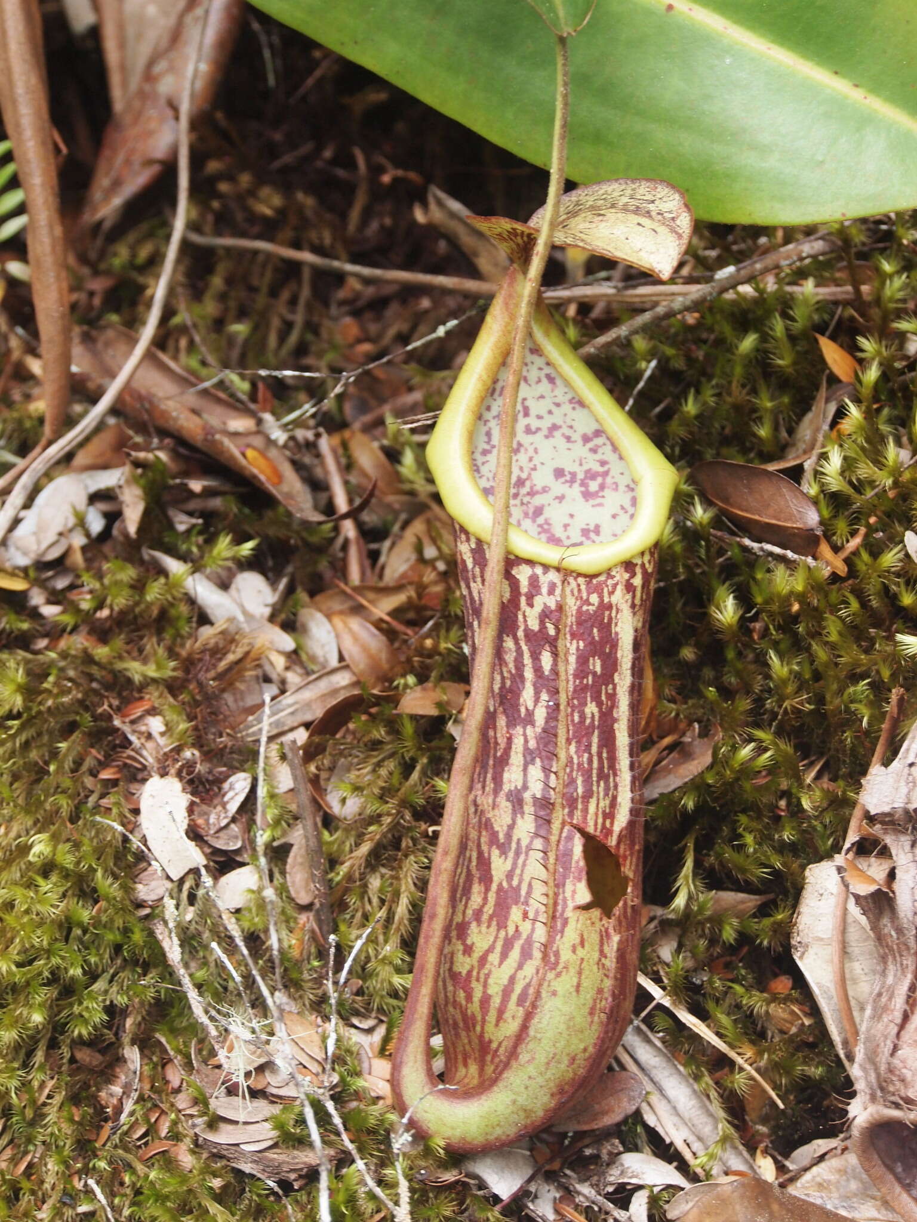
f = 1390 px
### How long is it, the mottled red and yellow pitcher?
A. 15.8 cm
B. 8.6 cm
A. 15.8 cm

### Determine whether the yellow peristome is narrower than 3 cm.
A. Yes
B. No
B. No

### Length of the dried stem at (843, 889)?
A. 7.2 cm
B. 12.9 cm
A. 7.2 cm

### Let me know the depth of the dried stem at (843, 889).
A. 115.5 cm
B. 13.4 cm
C. 56.4 cm
D. 27.5 cm
D. 27.5 cm

